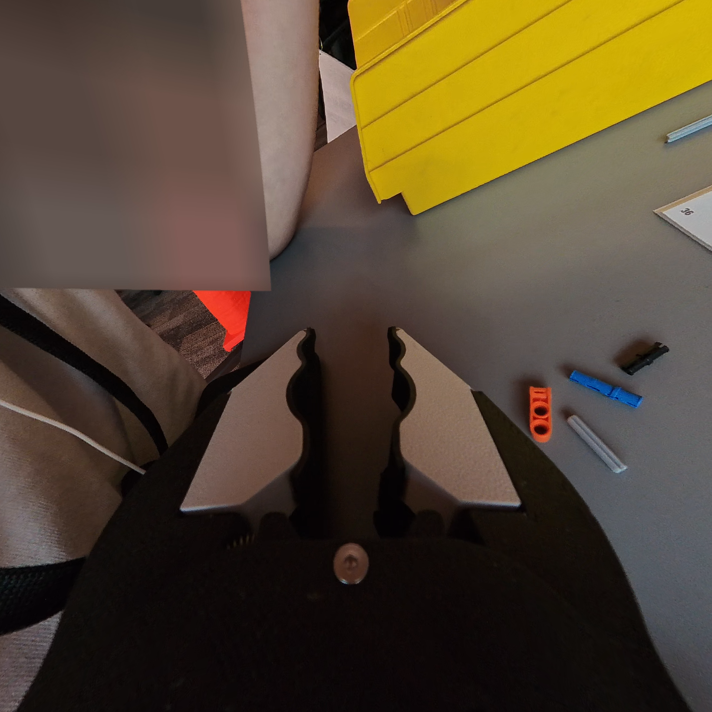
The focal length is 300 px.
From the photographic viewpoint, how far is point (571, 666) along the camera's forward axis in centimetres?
4.0

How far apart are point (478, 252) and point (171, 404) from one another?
0.231 m

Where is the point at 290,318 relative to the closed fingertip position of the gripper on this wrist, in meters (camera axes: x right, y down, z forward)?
(-0.053, -0.018, 0.097)

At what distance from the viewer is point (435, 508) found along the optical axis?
0.219ft

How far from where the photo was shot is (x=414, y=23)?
0.275 m

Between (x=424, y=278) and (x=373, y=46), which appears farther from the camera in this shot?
(x=373, y=46)

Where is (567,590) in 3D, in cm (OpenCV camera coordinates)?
(3.5, 3.9, 5.0)

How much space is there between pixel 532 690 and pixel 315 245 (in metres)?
0.299

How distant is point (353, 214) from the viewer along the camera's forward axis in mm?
283

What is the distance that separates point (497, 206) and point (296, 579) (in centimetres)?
23.3

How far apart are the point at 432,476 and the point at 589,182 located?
21.0 centimetres

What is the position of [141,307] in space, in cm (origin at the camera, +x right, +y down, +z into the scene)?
(-174.2, -38.9, 242.2)

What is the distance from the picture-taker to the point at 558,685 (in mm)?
38

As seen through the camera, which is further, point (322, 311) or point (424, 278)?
point (322, 311)

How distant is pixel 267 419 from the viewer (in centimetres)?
8.4

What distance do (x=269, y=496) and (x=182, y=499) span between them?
1.8 centimetres

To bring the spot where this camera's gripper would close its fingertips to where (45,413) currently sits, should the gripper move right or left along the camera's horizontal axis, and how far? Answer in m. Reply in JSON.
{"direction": "left", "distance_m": 0.151}

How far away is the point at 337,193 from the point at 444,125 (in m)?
0.161

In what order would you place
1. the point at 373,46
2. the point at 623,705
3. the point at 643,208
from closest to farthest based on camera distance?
the point at 623,705 → the point at 643,208 → the point at 373,46

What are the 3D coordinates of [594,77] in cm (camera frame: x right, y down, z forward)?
(13.3, -15.6, 16.7)

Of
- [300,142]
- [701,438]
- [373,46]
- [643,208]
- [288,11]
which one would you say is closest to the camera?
[701,438]

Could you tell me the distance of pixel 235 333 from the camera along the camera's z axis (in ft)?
4.623

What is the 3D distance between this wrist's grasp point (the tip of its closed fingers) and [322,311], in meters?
0.089

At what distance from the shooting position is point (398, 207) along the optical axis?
0.256 meters

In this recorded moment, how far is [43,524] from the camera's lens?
0.124 meters

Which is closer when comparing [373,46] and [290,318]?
[290,318]

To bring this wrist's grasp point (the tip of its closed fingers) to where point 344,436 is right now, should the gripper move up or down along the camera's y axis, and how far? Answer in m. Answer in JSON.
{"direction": "down", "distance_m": 0.059}
